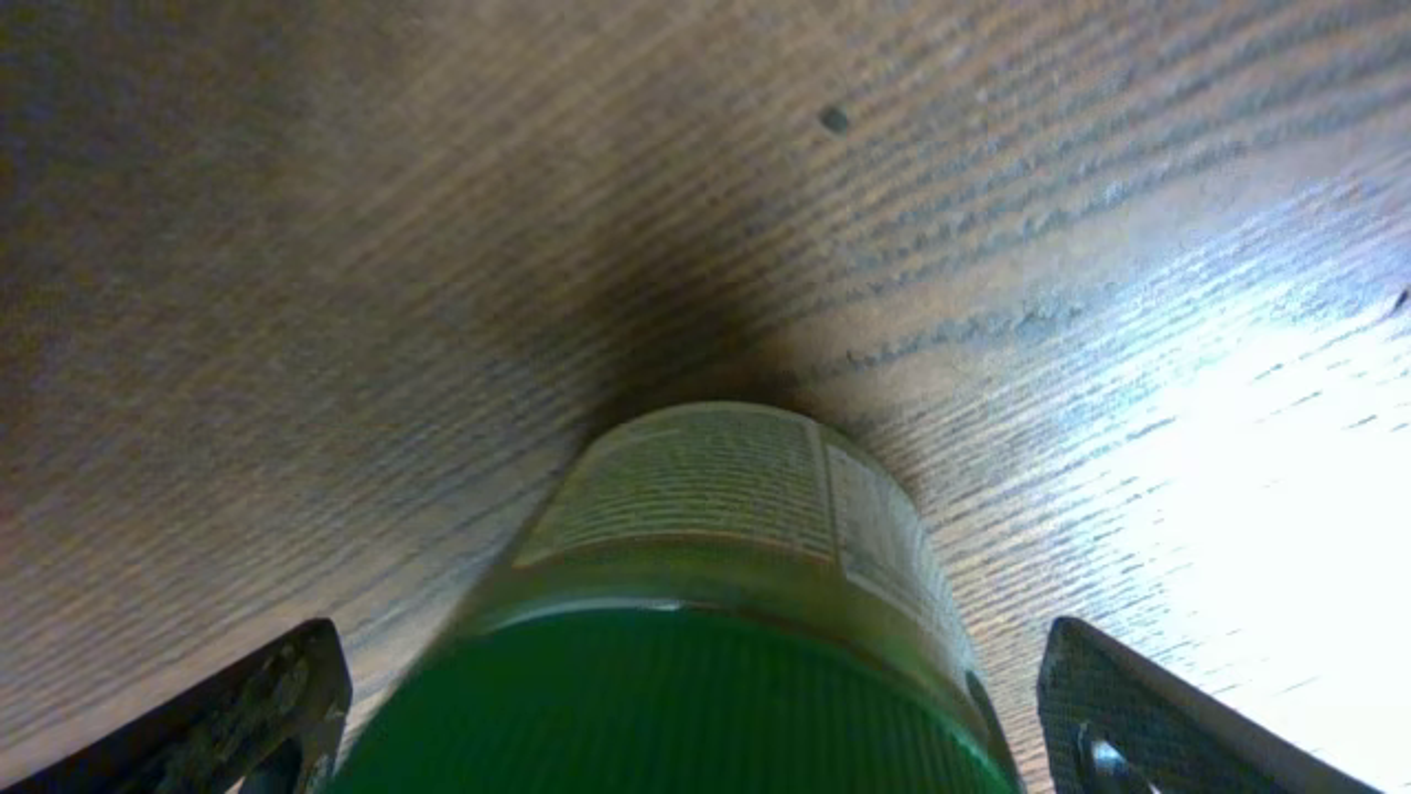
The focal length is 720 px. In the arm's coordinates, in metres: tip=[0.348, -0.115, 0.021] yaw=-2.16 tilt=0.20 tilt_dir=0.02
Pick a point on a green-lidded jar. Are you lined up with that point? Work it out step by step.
Green-lidded jar: at (702, 642)
Going straight down, the gripper lands at: (720, 547)
Gap right in the picture ≈ 0.005 m (measured in the arm's xy plane; from this camera angle, the point appears left of the landing spot)
Gap up in the picture ≈ 0.024 m (measured in the arm's xy plane; from this camera angle, the point appears below the landing spot)
Picture right, in the arm's axes = (cos(yaw), sin(yaw)) = (cos(-2.16), sin(-2.16)) = (-0.556, -0.831)
Picture up, in the arm's axes = (-sin(yaw), cos(yaw)) = (0.831, -0.556)
Move = gap right * picture right + gap up * picture up = 0.005 * (-0.556, -0.831) + 0.024 * (0.831, -0.556) = (0.017, -0.017) m
Target = tip + move = (0.348, -0.115) + (0.017, -0.017) = (0.365, -0.132) m
Distance to move = sqrt(0.017^2 + (-0.017)^2) = 0.024 m
Lined up (within 0.02 m)? 0.024 >= 0.02, so no
